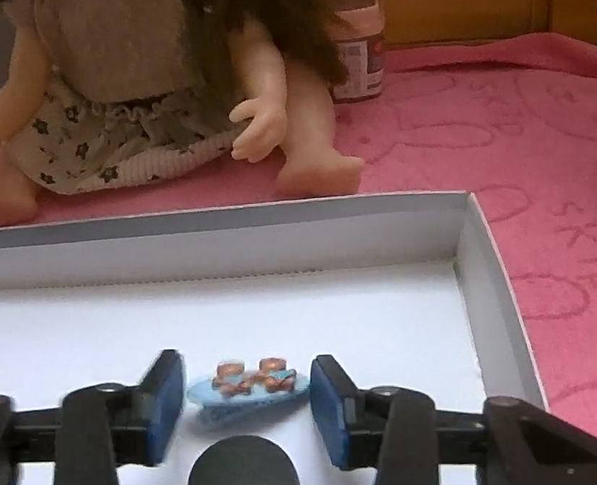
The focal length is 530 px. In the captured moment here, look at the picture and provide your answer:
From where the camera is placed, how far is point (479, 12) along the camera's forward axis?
0.30 metres

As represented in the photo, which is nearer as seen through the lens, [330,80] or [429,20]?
[330,80]

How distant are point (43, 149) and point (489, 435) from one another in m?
0.26

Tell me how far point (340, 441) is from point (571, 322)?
4.89 inches

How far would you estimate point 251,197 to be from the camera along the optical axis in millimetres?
247

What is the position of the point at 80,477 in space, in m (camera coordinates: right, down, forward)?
(-0.029, 0.032, 0.064)

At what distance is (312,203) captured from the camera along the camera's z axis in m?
0.19

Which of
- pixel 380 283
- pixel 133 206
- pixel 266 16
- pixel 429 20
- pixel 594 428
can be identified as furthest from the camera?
pixel 429 20

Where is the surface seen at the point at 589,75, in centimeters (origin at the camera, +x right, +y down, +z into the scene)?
(18.2, -10.1, 29.0)

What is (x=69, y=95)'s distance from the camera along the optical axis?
27.0 centimetres

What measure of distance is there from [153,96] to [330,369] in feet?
0.60

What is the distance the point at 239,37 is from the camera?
0.23m

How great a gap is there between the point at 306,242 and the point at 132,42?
0.418 ft

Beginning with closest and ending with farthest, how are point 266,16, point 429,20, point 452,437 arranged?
point 452,437, point 266,16, point 429,20

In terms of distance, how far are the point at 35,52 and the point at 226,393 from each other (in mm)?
205

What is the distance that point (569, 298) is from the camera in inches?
7.45

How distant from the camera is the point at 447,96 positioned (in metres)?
0.29

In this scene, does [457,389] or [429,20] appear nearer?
[457,389]

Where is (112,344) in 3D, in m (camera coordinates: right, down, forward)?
(-0.070, 0.039, 0.195)

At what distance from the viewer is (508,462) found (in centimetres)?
7.0

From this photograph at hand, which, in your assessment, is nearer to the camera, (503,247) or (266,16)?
(503,247)

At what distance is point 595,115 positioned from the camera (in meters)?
0.26

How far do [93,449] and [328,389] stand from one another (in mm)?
57
